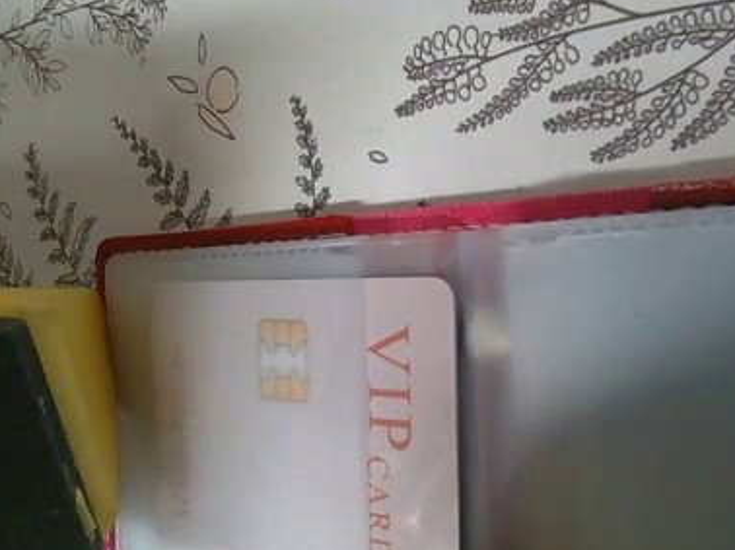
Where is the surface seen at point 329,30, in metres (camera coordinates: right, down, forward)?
(-0.005, -0.035, 0.112)

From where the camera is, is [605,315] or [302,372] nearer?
[605,315]

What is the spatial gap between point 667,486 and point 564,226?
0.105 feet

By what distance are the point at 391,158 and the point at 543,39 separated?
26mm

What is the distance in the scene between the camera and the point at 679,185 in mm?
80

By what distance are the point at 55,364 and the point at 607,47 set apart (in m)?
0.077

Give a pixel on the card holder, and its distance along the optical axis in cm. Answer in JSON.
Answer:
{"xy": [700, 187], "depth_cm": 7.9}

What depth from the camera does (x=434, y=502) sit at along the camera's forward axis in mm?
98

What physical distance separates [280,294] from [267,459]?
0.025m

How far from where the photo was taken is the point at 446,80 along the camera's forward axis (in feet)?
0.327

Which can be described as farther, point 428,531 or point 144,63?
point 144,63

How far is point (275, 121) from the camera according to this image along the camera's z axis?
0.390ft

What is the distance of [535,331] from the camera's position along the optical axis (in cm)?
9.0

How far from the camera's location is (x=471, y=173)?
0.097 m

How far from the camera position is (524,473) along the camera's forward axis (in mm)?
91

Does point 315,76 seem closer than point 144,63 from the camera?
Yes

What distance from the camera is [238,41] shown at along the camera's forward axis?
124 mm

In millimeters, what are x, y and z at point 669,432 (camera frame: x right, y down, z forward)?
(34, 17, 80)
